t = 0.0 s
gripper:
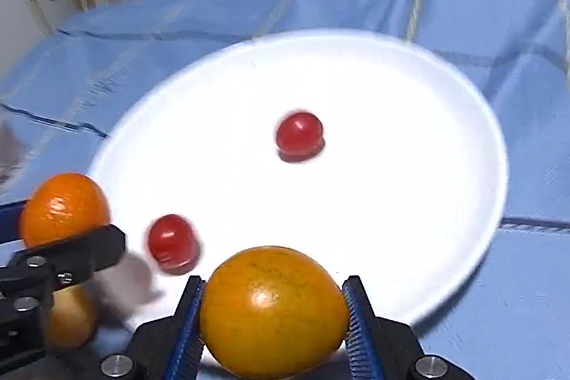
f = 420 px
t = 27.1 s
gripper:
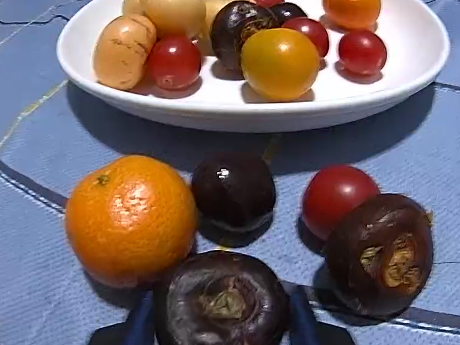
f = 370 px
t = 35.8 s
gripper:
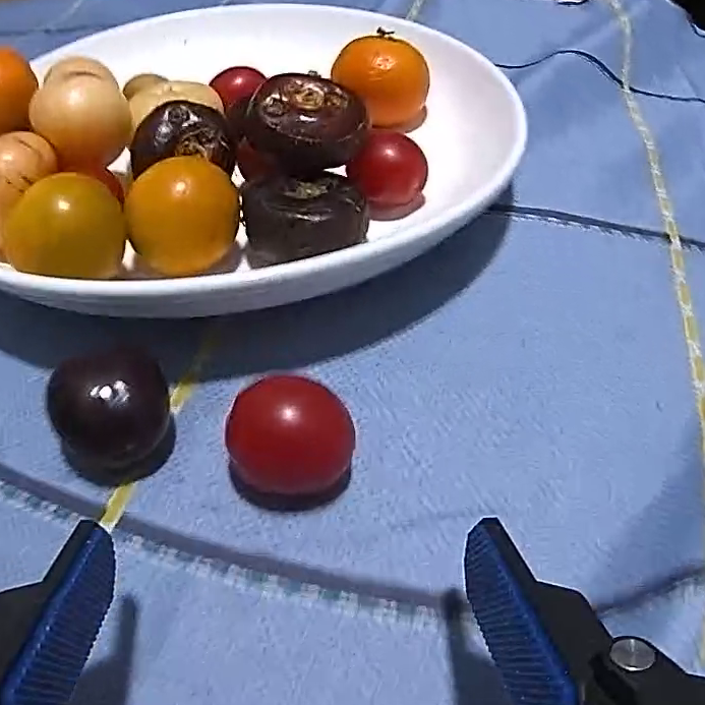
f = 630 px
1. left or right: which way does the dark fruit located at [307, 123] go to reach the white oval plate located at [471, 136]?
Right
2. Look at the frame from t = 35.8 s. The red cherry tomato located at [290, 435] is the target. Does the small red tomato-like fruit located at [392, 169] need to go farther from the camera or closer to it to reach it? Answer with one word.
Closer
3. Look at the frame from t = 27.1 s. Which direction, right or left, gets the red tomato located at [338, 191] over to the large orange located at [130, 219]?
Left
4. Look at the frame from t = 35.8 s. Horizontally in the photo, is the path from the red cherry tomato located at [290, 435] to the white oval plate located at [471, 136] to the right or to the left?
Right
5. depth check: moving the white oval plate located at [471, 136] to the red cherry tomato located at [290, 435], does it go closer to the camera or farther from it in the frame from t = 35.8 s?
Closer
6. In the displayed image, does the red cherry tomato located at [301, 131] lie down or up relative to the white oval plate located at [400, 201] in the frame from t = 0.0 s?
Up
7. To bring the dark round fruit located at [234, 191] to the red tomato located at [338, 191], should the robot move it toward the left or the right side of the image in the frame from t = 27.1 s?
Right
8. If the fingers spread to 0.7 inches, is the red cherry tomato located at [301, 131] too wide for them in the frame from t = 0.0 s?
Yep
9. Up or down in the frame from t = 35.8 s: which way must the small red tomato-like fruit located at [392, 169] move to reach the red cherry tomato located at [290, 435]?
Down
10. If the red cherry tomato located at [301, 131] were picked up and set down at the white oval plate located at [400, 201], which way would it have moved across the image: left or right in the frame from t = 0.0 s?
Right
